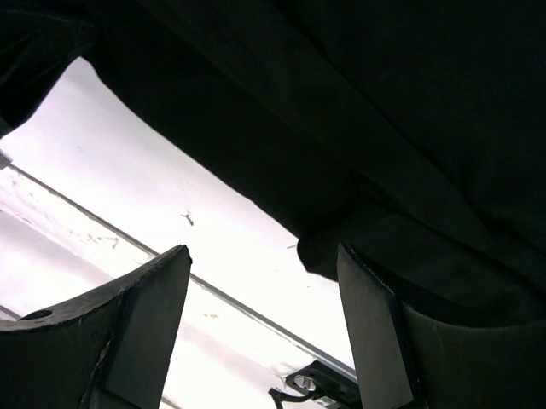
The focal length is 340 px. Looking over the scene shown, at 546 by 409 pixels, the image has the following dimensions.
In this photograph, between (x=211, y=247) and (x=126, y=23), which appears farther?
(x=211, y=247)

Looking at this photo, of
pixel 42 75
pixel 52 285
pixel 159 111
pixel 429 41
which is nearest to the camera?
pixel 429 41

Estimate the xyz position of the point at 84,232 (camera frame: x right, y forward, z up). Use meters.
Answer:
(-0.202, 0.356, -0.027)

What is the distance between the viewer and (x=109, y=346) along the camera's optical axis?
77mm

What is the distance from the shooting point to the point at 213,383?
51.9cm

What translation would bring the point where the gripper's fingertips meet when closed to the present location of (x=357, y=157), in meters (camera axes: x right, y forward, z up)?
(0.050, 0.034, 0.046)

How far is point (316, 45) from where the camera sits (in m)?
0.159

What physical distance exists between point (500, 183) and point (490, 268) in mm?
62

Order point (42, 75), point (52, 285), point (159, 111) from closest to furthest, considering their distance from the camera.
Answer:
point (42, 75), point (159, 111), point (52, 285)

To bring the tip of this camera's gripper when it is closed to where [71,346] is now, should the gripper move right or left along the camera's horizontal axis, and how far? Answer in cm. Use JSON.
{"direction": "left", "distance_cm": 3.3}

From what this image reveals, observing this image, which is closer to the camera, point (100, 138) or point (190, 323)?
point (100, 138)

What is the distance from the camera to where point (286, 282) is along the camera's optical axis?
0.989ft

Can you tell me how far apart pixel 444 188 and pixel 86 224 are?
33.1 cm

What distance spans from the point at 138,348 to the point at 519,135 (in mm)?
179

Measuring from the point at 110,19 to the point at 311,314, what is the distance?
278mm

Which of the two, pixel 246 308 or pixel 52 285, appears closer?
pixel 246 308

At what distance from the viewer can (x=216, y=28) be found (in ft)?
0.538

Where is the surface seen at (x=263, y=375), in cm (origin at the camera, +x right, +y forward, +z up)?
(-1.5, 44.2, -22.2)

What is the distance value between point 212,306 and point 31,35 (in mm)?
286

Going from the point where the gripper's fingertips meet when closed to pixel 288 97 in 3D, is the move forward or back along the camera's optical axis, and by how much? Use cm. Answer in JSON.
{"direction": "forward", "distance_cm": 2.5}

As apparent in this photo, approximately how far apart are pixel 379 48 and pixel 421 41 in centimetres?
1.8

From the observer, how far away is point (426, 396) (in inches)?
2.66

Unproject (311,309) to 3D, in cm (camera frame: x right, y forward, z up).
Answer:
(3.5, 31.5, -9.6)

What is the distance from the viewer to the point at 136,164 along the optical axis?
0.875 ft

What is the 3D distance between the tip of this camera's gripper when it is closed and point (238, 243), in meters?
0.141

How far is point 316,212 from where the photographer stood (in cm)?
22.3

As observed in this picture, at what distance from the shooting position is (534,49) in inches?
5.33
